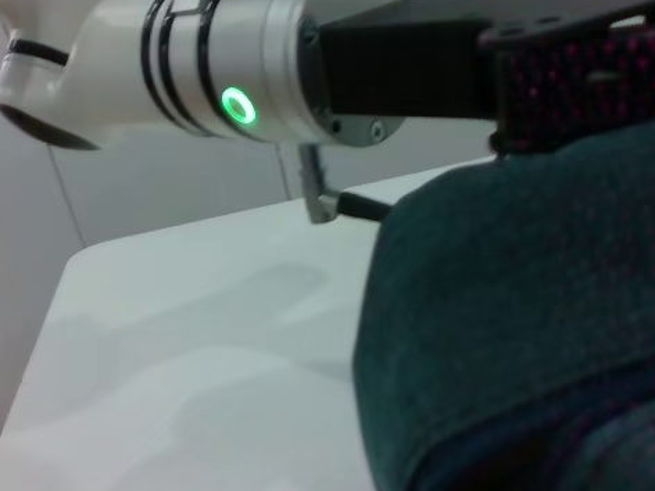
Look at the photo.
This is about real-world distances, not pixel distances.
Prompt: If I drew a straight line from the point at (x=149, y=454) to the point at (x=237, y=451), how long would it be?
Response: 4.5 cm

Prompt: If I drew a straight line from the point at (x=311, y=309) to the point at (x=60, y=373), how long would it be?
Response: 14.9 cm

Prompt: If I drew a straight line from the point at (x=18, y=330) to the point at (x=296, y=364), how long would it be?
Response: 123.6 cm

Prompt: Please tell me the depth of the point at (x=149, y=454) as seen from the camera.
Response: 39.7 cm

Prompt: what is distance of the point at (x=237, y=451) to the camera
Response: 38.8 cm

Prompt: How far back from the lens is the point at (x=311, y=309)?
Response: 48.8 cm

